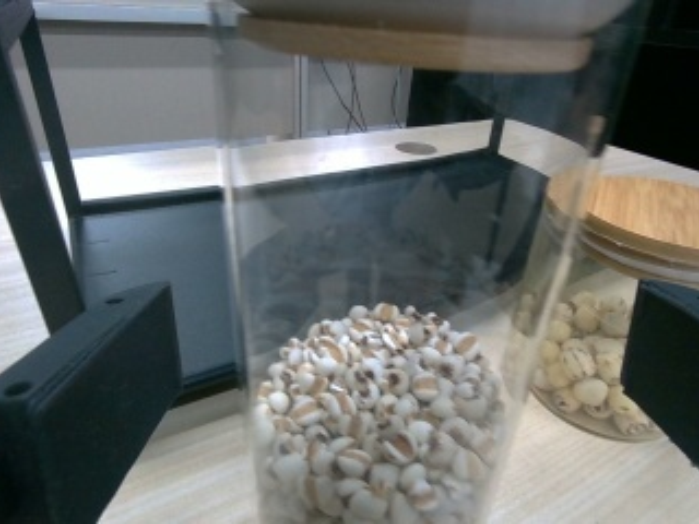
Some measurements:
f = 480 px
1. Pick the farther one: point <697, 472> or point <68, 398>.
Point <697, 472>
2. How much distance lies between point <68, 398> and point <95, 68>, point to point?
1.832 m
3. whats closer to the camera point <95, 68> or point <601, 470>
Point <601, 470>
